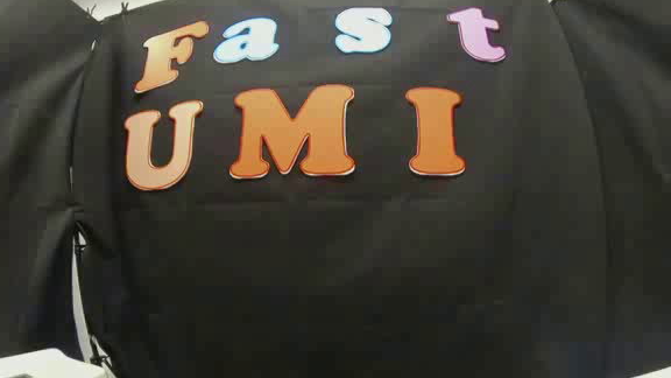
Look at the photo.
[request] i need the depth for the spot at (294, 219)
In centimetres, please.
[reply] 111.4 centimetres
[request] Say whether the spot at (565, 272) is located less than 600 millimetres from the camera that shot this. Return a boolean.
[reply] False
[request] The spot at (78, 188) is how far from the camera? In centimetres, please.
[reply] 129.6 centimetres
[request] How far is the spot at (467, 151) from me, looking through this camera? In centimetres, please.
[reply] 109.6 centimetres
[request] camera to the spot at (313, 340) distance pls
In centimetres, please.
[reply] 103.7 centimetres
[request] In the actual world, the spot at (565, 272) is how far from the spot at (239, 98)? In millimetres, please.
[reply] 1216 millimetres
